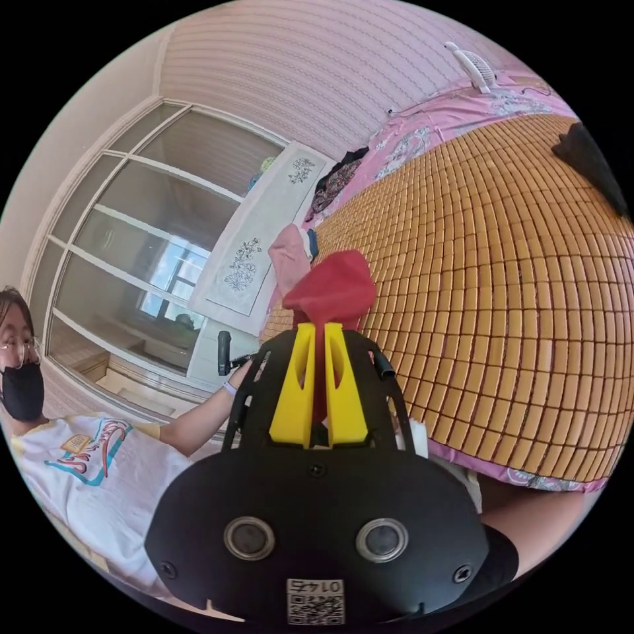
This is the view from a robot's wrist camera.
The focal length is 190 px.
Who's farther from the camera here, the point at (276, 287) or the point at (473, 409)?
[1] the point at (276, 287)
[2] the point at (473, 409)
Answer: [1]
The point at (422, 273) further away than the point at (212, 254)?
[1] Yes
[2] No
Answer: [2]
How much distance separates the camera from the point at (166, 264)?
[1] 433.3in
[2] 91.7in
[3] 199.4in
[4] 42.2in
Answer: [4]
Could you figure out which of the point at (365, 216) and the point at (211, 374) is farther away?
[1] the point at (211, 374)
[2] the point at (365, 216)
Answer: [1]
